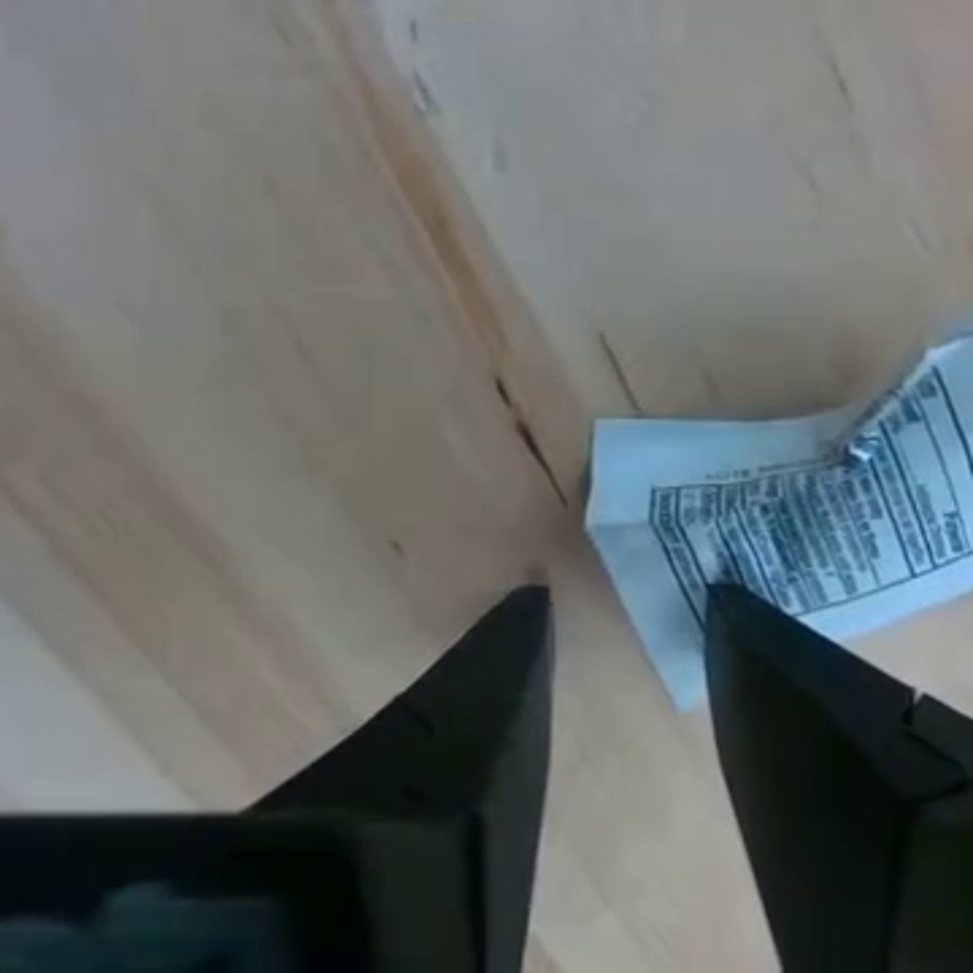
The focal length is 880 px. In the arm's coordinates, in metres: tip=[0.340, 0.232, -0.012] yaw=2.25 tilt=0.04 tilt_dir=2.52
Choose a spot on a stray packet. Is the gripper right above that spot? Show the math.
Stray packet: pixel (825, 514)
Going straight down, the gripper lands at: (646, 628)
Gap right in the image ≈ 0.016 m
Gap up in the image ≈ 0.019 m
Image right, in the arm's axes = (cos(yaw), sin(yaw)) = (cos(2.25), sin(2.25)) = (-0.628, 0.778)
Image up, in the arm's axes = (-sin(yaw), cos(yaw)) = (-0.778, -0.628)
Move = gap right · image right + gap up · image up = 0.016 · (-0.628, 0.778) + 0.019 · (-0.778, -0.628) = (-0.025, 0.001) m
New position = tip + move = (0.340, 0.232) + (-0.025, 0.001) = (0.315, 0.233) m
Distance to move = √((-0.025)² + 0.001²) = 0.025 m
Lined up (within 0.02 m)? 0.025 ≥ 0.02, so no
